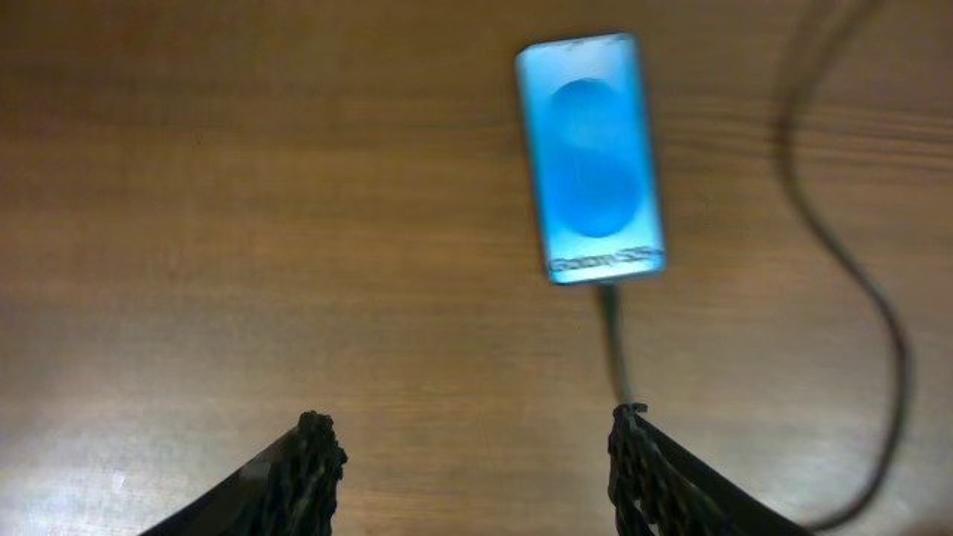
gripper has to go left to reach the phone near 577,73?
No.
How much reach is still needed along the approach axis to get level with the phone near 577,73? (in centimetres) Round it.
27 cm.
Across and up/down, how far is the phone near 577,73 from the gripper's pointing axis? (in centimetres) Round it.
Right: 6 cm, then up: 5 cm.
